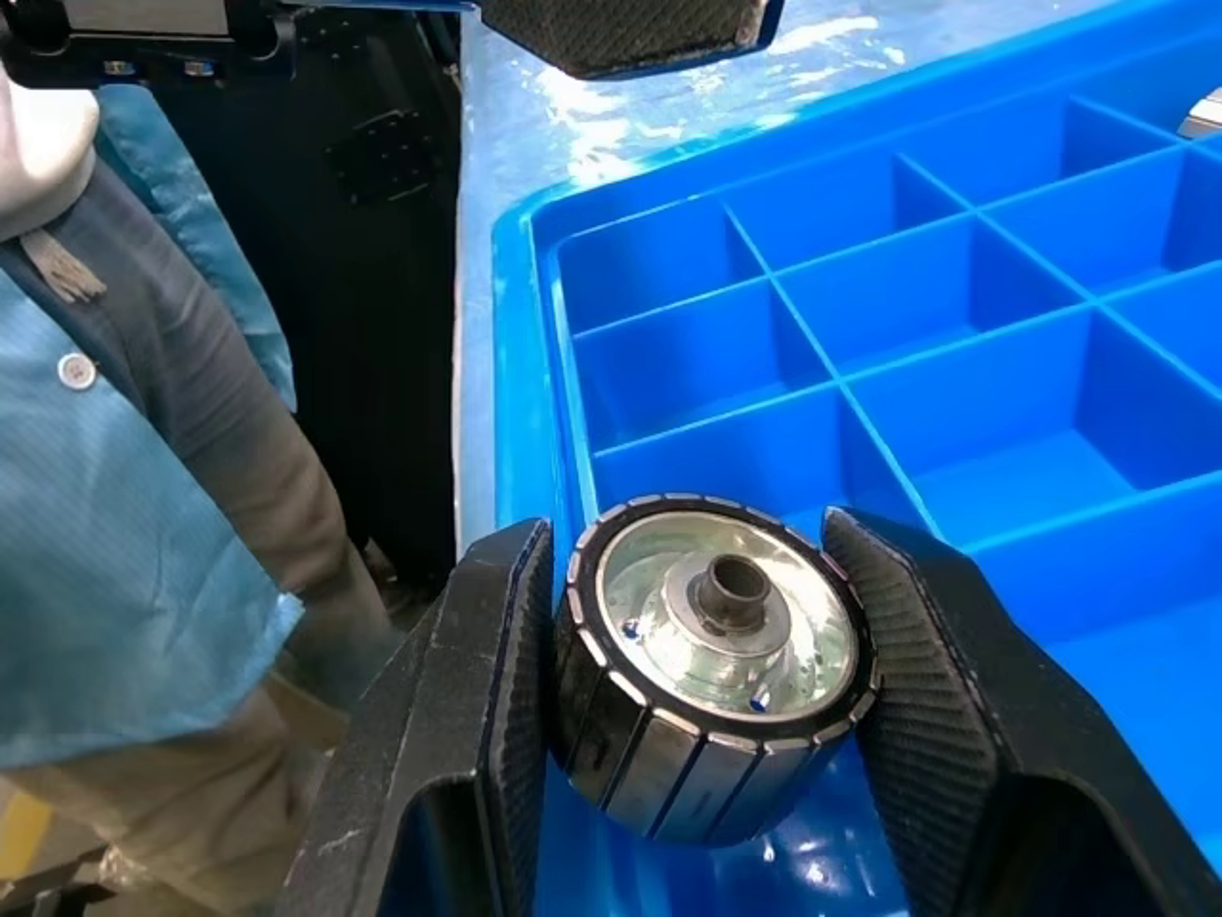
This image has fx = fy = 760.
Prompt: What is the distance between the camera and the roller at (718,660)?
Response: Around 3.0 inches.

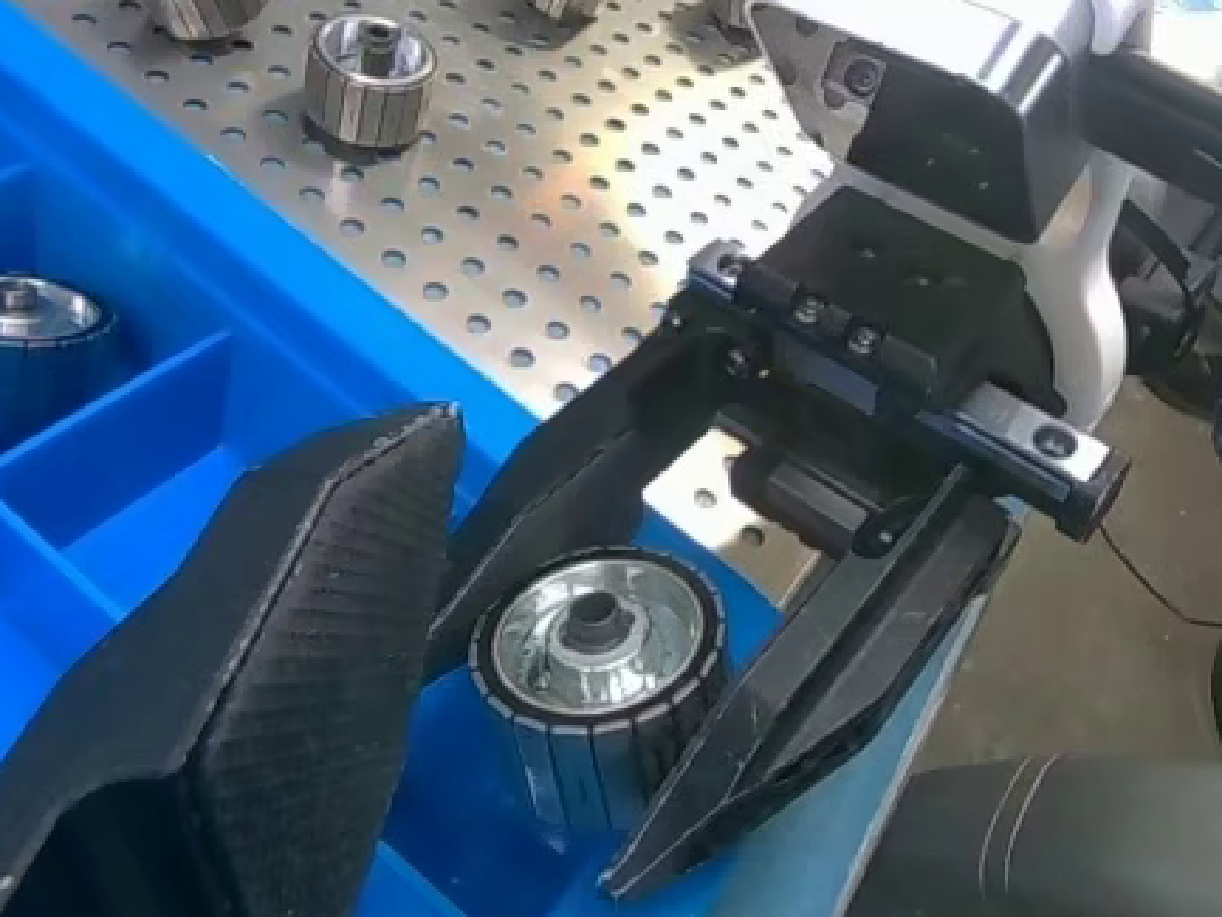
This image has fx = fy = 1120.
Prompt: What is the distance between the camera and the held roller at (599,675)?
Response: Around 5.8 inches.

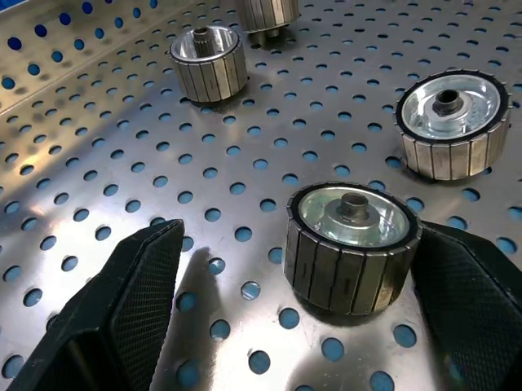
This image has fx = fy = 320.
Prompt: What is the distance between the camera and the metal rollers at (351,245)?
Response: Around 3.1 inches.

